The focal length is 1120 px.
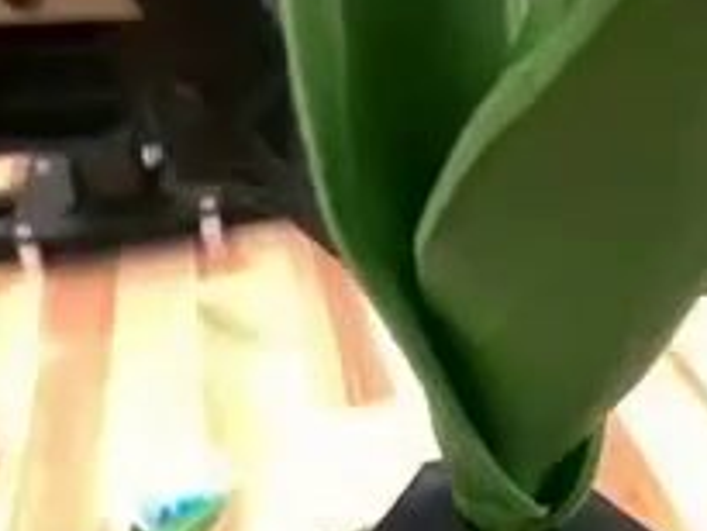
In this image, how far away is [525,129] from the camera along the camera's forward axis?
0.075 m

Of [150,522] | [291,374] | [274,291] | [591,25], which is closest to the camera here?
[591,25]

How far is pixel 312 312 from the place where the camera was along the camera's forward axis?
0.587 m

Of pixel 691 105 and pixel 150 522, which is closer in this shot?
pixel 691 105

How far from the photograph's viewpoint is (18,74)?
0.193 metres

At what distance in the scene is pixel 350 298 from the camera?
1.951 feet

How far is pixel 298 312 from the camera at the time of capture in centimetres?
58.9

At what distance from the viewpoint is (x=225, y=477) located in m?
0.463

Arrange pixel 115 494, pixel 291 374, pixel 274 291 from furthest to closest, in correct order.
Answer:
1. pixel 274 291
2. pixel 291 374
3. pixel 115 494

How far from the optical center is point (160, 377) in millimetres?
542

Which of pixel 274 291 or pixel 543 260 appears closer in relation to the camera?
pixel 543 260

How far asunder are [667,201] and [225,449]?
0.422 metres

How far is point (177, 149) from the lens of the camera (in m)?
0.182

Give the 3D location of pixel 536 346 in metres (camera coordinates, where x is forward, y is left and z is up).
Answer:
(0.085, -0.014, -0.006)

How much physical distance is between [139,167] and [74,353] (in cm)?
15.7

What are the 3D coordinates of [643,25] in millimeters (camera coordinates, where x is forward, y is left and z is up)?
(69, -18, 15)

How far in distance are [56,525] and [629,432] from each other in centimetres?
23.7

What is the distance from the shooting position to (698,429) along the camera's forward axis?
457 mm

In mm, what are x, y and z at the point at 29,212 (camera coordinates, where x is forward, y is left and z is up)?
(686, 195, 31)

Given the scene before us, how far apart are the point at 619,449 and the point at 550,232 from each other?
393mm

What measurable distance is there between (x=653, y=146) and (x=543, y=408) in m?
0.025

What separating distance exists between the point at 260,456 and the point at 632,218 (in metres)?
0.413
